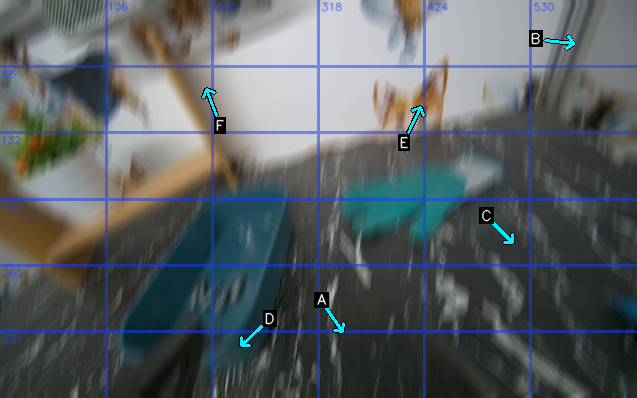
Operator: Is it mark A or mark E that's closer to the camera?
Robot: mark A
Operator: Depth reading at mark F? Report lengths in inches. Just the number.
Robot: 21.0
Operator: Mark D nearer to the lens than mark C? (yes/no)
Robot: yes
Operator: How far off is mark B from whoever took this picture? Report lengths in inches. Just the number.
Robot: 14.9
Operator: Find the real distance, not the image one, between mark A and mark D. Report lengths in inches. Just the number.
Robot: 4.1
